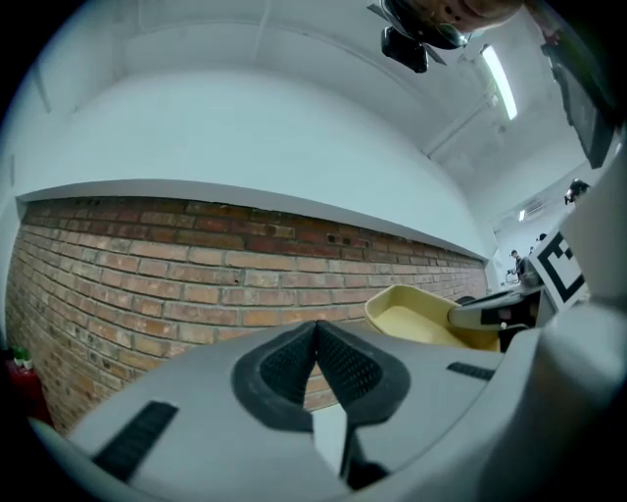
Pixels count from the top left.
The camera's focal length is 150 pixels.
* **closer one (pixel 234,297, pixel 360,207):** Pixel 234,297.
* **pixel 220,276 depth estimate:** 0.395 m.
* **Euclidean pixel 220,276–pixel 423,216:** 1.010 m.
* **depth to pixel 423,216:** 0.733 m.
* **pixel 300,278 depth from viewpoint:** 0.487 m.
